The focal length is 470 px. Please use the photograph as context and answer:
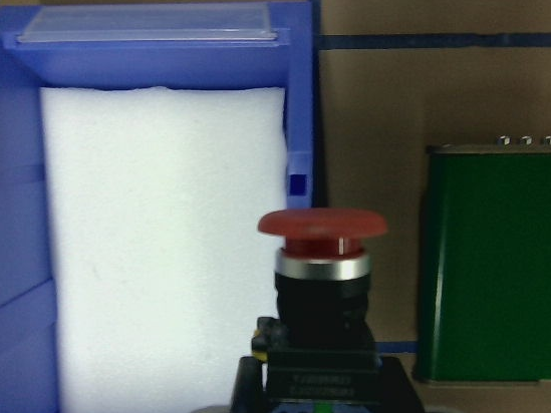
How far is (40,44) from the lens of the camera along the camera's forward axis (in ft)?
0.964

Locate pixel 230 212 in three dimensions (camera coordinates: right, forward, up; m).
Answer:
(-0.033, 0.338, -0.004)

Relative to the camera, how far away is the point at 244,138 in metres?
0.331

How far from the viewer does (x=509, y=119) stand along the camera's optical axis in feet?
1.153

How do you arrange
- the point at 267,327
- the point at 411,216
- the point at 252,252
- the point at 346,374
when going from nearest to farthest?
the point at 346,374 < the point at 267,327 < the point at 252,252 < the point at 411,216

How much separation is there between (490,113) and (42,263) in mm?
349

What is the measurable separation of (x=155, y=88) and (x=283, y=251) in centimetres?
22.6

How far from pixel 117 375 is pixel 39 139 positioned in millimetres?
184

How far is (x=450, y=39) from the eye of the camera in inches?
13.56

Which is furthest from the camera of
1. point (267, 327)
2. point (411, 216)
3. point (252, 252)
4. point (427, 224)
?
point (411, 216)

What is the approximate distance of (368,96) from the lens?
0.353 meters

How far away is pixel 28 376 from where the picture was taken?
1.050 feet

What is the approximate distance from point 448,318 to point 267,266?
0.130m

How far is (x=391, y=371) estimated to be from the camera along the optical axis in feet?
0.439

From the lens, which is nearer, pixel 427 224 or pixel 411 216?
pixel 427 224

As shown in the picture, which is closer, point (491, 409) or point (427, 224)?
point (427, 224)

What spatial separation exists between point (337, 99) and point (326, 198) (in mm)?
76

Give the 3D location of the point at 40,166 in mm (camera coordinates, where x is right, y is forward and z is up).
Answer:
(-166, 335, 28)

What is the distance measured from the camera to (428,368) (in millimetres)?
311

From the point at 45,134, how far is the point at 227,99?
13.2 cm

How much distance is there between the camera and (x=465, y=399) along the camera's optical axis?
384mm

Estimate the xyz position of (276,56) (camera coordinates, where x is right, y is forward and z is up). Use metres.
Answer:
(0.001, 0.296, 0.095)

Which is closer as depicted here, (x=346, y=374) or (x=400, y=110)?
(x=346, y=374)
